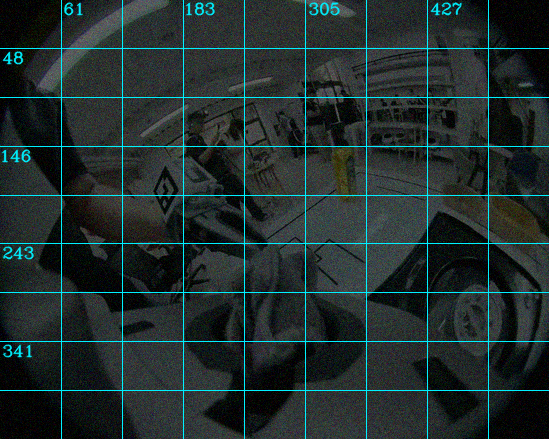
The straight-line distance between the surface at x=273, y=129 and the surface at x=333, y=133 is five hundred forty-eight centimetres.
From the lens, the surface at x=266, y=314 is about seven centimetres away.
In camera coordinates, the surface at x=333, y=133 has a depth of twenty-six centimetres.
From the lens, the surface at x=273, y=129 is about four hundred forty-eight centimetres away.
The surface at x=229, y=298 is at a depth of seven centimetres.
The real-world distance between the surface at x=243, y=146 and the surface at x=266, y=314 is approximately two hundred twenty-five centimetres.
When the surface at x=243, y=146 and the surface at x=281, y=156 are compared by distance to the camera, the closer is the surface at x=243, y=146.
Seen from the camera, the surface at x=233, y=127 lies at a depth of one hundred sixty-three centimetres.
